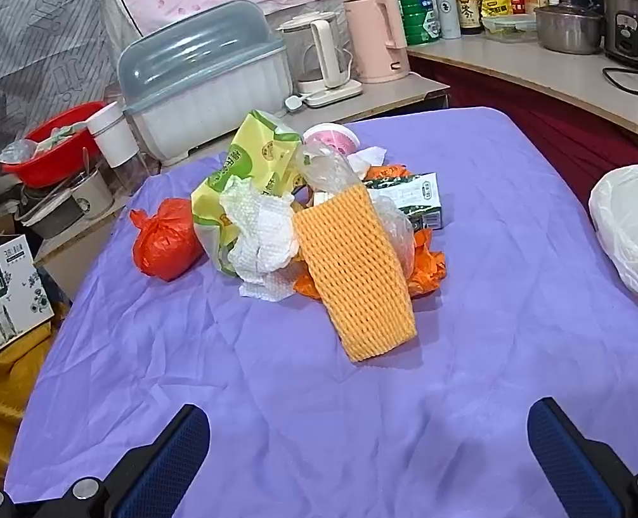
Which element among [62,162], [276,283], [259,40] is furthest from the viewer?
[259,40]

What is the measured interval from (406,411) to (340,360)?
2.80 inches

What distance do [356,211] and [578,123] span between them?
56.6cm

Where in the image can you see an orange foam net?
(358, 274)

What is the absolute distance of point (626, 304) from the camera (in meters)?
0.264

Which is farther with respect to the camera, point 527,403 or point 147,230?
point 147,230

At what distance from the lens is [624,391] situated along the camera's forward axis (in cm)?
21.1

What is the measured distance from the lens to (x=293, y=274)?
0.368 m

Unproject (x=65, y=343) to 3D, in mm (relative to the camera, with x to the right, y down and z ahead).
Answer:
(-340, 102, 430)

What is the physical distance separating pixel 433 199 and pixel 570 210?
166 millimetres

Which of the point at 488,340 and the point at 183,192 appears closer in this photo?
the point at 488,340

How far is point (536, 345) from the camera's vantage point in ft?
0.874

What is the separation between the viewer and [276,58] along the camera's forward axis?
31.56 inches

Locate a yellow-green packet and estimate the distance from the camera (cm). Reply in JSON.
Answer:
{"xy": [253, 167], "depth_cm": 38.9}

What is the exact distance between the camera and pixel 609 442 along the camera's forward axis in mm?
189

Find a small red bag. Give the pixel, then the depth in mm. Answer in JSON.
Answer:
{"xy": [166, 239], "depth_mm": 424}

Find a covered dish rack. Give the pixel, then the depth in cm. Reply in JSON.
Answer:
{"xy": [206, 75], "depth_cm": 75.9}

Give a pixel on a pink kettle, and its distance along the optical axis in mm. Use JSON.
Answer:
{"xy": [375, 37], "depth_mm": 867}

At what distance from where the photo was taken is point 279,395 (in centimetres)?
29.7

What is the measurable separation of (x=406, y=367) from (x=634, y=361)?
190 millimetres

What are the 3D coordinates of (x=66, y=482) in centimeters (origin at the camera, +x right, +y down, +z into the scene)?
(-25.4, 20.5, 27.4)

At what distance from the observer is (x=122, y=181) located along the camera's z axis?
0.780 m

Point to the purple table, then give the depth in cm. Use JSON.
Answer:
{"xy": [364, 449], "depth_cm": 24.5}
